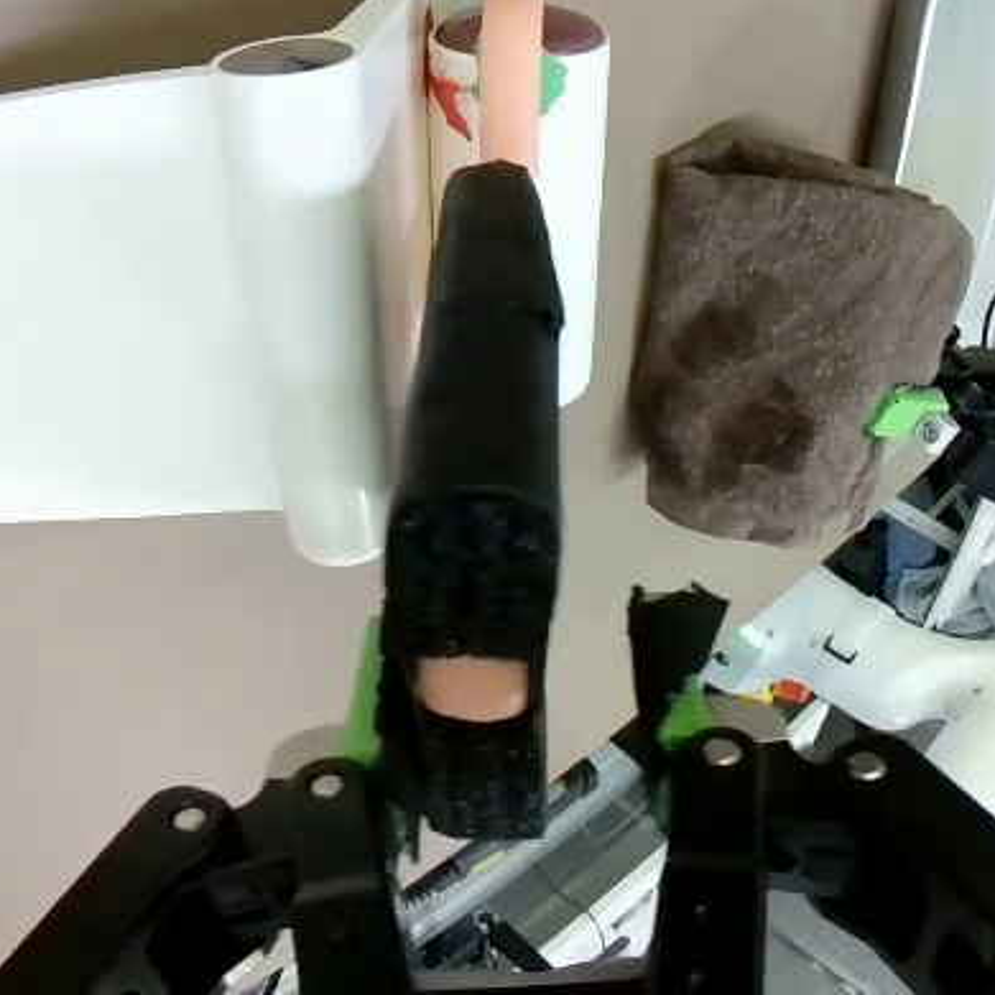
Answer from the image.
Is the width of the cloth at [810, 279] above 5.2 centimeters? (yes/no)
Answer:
yes
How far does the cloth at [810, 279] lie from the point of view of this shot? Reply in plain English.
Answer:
The cloth at [810, 279] sits about 33.7 centimeters away.
